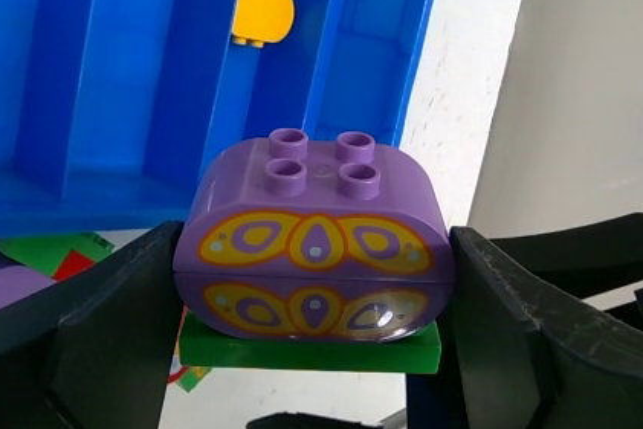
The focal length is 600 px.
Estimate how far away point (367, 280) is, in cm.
13.2
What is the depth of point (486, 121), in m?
0.79
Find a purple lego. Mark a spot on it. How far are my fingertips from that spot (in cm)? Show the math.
Where the fingertips would meet: pixel (316, 238), depth ≈ 14.9 cm
Purple lego: pixel (313, 240), depth ≈ 12.7 cm
Ahead = object depth - fingertip depth = 12.7 - 14.9 = -2.2 cm
Right of the fingertips ≈ 0.0 cm
Down from the fingertips ≈ -0.2 cm
Total distance = √(ahead² + right² + down²) = √((-2.2)² + 0.0² + (-0.2)²) = 2.2 cm
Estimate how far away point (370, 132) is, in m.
0.48
